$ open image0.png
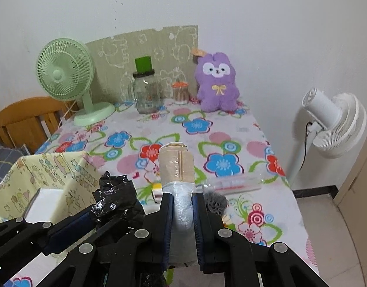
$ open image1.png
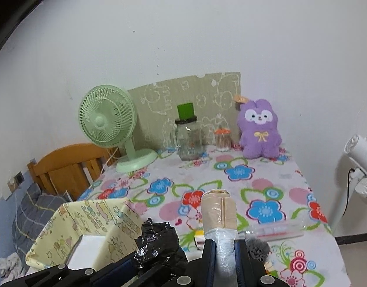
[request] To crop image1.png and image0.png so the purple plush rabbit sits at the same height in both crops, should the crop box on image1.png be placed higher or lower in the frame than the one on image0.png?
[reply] Lower.
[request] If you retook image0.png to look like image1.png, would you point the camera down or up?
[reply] Up.
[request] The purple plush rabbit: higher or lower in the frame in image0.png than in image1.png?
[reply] Higher.
